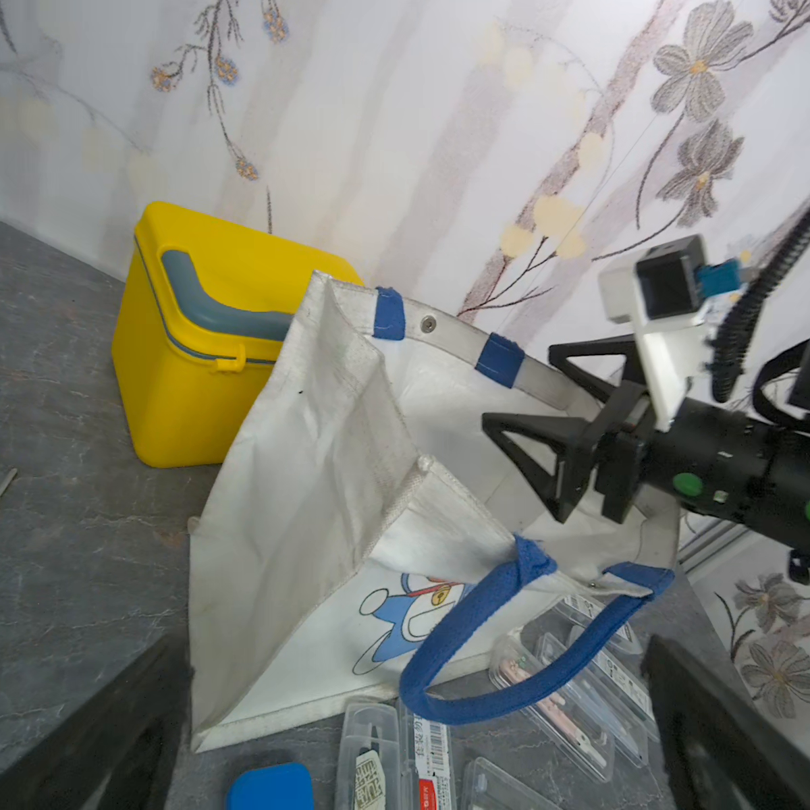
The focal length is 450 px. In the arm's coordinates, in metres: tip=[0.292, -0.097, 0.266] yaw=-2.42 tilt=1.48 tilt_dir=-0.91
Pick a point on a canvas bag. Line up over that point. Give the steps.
Canvas bag: pixel (367, 507)
Going straight down, the gripper lands: below the picture
Offset right in the picture: about 0.017 m
Offset up in the picture: about 0.102 m
Picture right, in the arm's axes = (cos(yaw), sin(yaw)) = (cos(-2.42), sin(-2.42)) = (-0.751, -0.661)
Picture up, in the arm's axes = (-sin(yaw), cos(yaw)) = (0.661, -0.751)
Move = offset right * picture right + offset up * picture up = 0.017 * (-0.751, -0.661) + 0.102 * (0.661, -0.751) = (0.055, -0.088) m
New position = tip + move = (0.292, -0.097) + (0.055, -0.088) = (0.347, -0.185) m
Length of the move = sqrt(0.055^2 + (-0.088)^2) = 0.104 m
Lined up to begin with (within 0.02 m)? 0.104 >= 0.02, so no
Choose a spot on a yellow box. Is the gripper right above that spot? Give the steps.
Yellow box: pixel (219, 279)
Going straight down, the gripper lands: below the picture
Offset right in the picture: about -0.110 m
Offset up in the picture: about 0.271 m
Picture right, in the arm's axes = (cos(yaw), sin(yaw)) = (cos(-2.42), sin(-2.42)) = (-0.751, -0.661)
Picture up, in the arm's axes = (-sin(yaw), cos(yaw)) = (0.661, -0.751)
Move = offset right * picture right + offset up * picture up = -0.110 * (-0.751, -0.661) + 0.271 * (0.661, -0.751) = (0.262, -0.131) m
New position = tip + move = (0.292, -0.097) + (0.262, -0.131) = (0.554, -0.228) m
Length of the move = sqrt(0.262^2 + (-0.131)^2) = 0.293 m
Lined up (within 0.02 m)? 0.293 >= 0.02, so no
